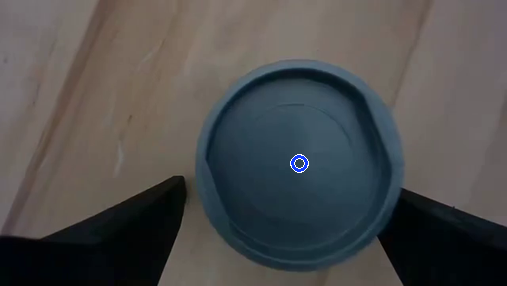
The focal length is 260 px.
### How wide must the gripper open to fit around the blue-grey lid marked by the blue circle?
68 mm

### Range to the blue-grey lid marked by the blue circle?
91 mm

